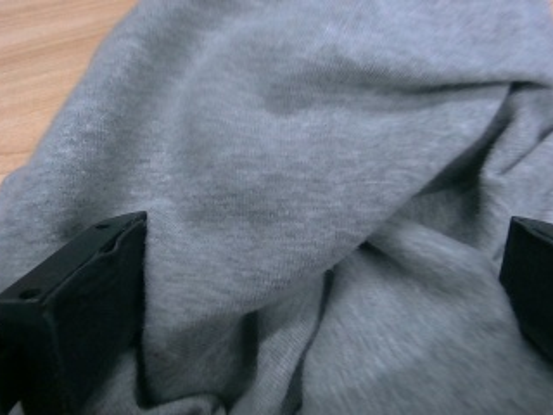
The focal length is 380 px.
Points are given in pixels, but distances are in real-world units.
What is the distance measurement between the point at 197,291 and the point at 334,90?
56mm

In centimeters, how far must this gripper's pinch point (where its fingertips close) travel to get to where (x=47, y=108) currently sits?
13.3

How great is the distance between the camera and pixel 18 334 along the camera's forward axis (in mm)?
56

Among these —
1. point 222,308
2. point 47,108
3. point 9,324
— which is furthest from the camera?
point 47,108

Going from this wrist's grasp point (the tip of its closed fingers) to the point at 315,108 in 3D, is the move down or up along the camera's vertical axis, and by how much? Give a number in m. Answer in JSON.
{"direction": "up", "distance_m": 0.030}

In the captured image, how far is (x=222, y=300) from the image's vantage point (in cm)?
7.6

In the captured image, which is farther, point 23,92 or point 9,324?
point 23,92

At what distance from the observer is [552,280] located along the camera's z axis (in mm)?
72

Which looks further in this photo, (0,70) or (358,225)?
(0,70)

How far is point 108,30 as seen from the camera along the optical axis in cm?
18.5

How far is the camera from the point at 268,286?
0.249 feet

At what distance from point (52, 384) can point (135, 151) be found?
0.177ft

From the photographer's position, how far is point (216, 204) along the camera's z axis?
3.28 inches

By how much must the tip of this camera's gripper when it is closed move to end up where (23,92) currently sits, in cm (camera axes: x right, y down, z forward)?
(-12.5, -5.7, 5.5)

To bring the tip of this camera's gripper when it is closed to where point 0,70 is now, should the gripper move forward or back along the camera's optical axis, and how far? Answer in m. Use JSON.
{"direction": "forward", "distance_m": 0.060}

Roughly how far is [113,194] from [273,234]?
0.135 ft

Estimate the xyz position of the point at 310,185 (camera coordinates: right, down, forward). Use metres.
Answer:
(0.007, -0.005, 0.080)

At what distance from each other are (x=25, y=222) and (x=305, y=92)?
0.069 m

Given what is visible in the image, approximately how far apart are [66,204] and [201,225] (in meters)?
0.031

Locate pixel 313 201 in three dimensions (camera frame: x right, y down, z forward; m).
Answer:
(0.008, -0.001, 0.079)

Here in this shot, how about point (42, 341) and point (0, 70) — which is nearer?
point (42, 341)

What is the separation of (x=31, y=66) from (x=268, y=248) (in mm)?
164

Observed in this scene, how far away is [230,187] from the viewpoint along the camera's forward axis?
3.26 inches

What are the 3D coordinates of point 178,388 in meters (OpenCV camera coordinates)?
(-0.022, 0.040, 0.083)

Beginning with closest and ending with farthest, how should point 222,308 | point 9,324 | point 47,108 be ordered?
point 9,324, point 222,308, point 47,108

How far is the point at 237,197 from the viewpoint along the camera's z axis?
8.2cm

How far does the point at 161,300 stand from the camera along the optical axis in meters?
0.081
